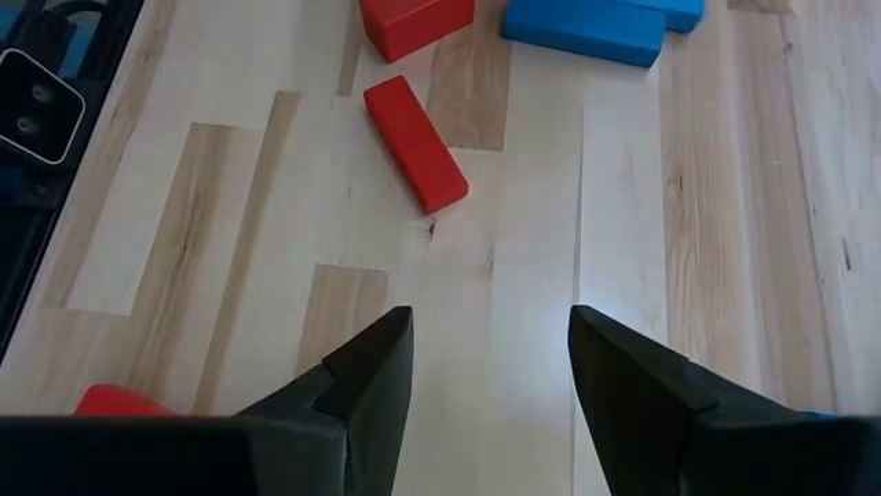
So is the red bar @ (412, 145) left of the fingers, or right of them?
left
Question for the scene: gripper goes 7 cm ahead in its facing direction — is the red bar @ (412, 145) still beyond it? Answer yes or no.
yes
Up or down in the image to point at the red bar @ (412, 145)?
up
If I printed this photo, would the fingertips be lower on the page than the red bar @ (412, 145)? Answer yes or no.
yes
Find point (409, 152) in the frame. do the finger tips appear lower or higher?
lower
